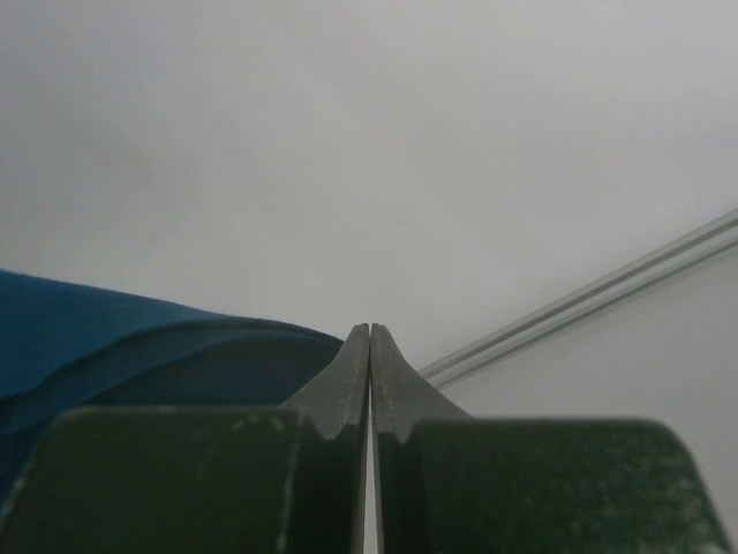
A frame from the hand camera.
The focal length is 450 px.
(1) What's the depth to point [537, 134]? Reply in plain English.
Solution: 0.427 meters, roughly.
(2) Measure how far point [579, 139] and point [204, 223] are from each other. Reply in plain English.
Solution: 0.397 meters
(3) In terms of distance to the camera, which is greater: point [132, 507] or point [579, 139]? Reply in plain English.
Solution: That's point [579, 139].
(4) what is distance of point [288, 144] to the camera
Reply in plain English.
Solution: It's about 0.432 meters away.
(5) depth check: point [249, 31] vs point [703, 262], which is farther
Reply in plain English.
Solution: point [703, 262]
